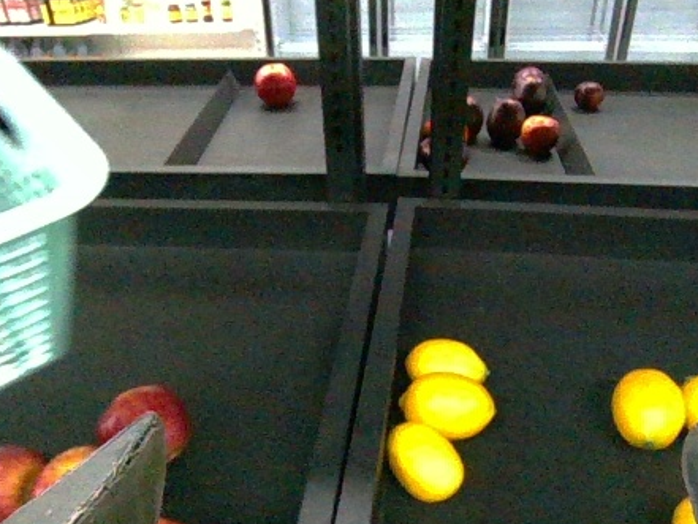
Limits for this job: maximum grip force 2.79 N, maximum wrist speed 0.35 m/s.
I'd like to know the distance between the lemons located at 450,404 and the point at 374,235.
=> It's about 31.5 cm.
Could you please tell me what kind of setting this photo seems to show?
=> A grocery store produce display
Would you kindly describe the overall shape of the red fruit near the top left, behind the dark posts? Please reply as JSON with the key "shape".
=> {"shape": "round"}
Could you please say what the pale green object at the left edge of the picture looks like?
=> It looks like part of a pale green plastic basket with slotted sides.
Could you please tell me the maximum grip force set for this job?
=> The maximum grip force is 2.79 N.
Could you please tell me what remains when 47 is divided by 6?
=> The remainder is 5, since 6 times 7 is 42.
